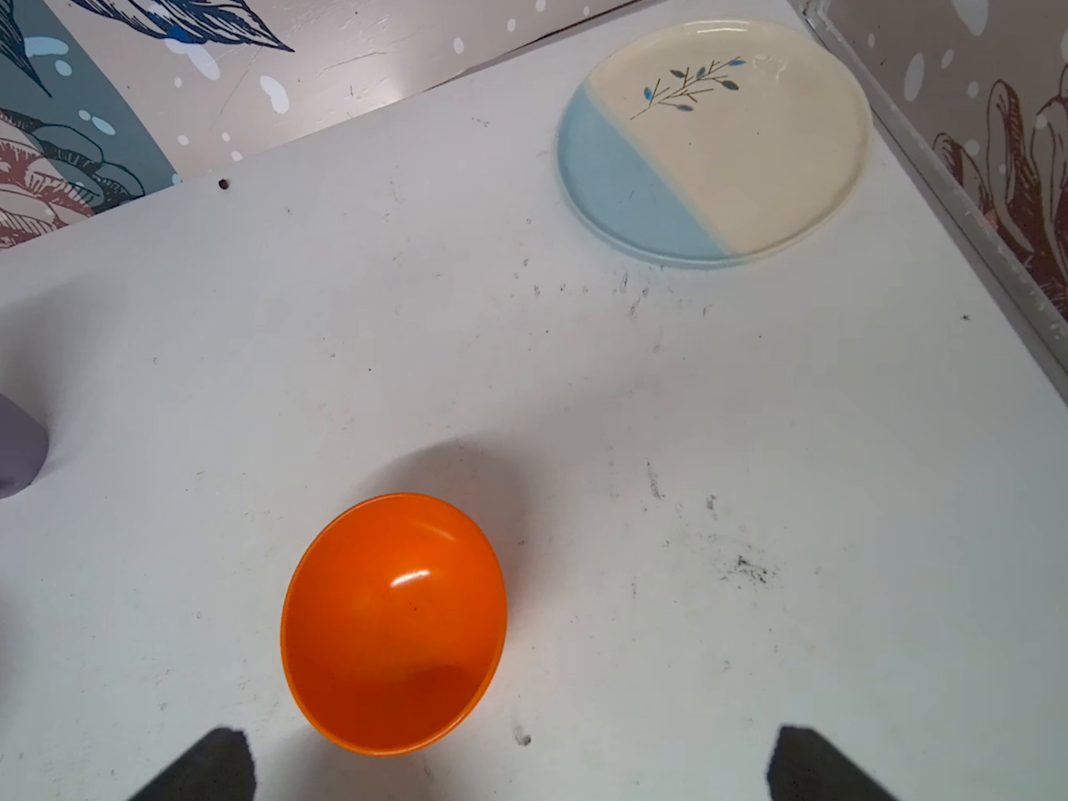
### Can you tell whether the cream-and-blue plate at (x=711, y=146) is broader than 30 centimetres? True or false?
false

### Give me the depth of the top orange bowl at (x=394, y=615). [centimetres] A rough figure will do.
30 centimetres

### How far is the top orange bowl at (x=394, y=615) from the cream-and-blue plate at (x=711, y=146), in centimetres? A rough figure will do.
36 centimetres

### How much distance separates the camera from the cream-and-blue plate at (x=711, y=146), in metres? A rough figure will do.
0.38 metres

